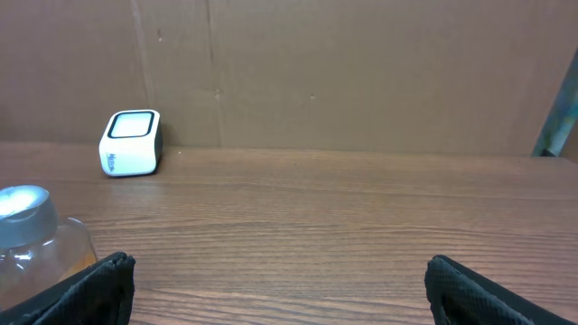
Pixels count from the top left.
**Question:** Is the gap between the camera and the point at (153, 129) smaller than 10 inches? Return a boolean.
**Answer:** False

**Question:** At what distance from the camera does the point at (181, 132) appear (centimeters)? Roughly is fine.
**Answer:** 64 centimeters

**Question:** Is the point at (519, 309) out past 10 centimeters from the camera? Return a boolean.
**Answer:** False

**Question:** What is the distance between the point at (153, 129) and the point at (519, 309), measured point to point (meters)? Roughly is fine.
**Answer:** 0.56 meters

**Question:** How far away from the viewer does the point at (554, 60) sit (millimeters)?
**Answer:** 530 millimeters

